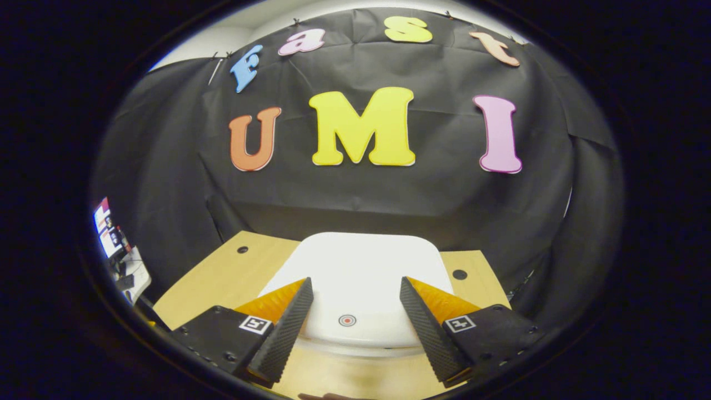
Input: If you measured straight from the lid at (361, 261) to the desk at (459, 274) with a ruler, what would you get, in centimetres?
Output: 49.4
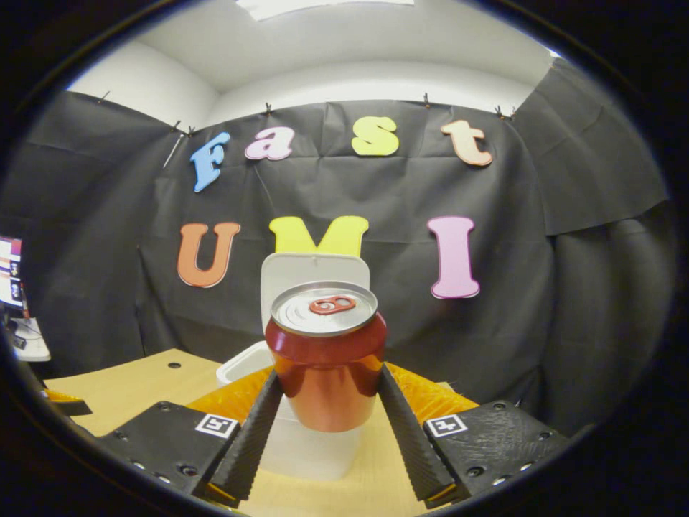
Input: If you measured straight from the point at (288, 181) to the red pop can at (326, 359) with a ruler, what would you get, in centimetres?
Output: 86.4
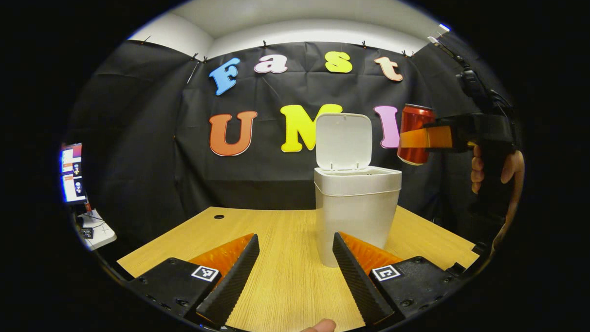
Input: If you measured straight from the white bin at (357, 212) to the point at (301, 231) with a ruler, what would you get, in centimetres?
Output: 32.0
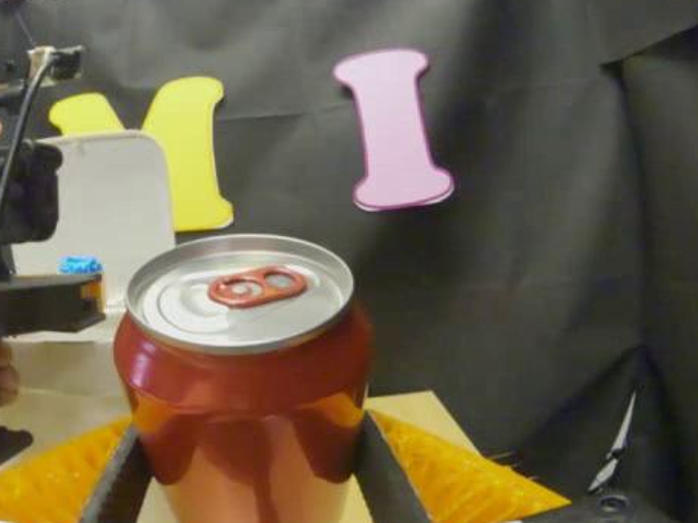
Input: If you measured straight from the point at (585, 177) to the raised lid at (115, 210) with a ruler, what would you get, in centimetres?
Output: 74.7
